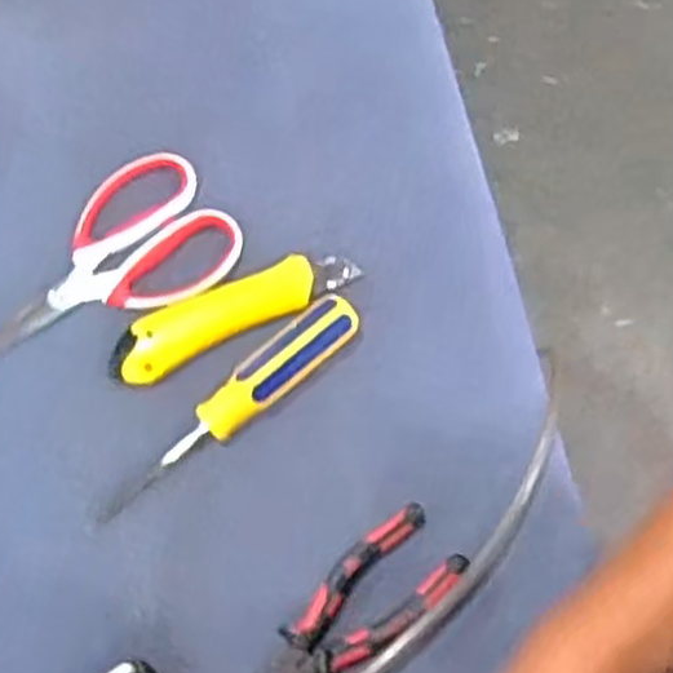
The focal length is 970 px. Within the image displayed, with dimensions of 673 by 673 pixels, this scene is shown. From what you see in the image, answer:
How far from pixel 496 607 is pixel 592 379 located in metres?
0.84

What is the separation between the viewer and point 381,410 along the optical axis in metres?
0.59

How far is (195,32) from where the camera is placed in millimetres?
673

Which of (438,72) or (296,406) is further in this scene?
(438,72)

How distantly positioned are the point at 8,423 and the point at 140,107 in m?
0.22

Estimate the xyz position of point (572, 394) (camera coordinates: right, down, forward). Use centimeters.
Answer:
(32.6, 8.0, 134.3)

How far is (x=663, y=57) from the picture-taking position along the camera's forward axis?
154.0 cm

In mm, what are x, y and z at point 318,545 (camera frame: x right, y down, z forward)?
(-11, 122, 570)

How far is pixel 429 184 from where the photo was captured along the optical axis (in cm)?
63.8

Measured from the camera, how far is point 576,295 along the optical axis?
1.41 m

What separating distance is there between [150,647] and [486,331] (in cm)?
27.3

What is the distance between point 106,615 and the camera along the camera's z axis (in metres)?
0.57

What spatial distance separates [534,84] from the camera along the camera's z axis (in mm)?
1530

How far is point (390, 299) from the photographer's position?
61.4cm

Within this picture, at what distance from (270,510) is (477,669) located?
0.483 feet

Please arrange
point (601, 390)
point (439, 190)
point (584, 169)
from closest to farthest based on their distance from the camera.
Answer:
1. point (439, 190)
2. point (601, 390)
3. point (584, 169)

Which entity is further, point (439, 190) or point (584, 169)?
point (584, 169)

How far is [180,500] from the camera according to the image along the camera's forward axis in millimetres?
582

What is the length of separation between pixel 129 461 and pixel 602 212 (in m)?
1.05

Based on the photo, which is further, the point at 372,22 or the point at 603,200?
the point at 603,200

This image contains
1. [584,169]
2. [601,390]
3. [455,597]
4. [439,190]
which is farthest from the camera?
[584,169]

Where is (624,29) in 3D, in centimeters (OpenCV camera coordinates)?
(46.5, -49.7, 155.5)

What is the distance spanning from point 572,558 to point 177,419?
251 mm
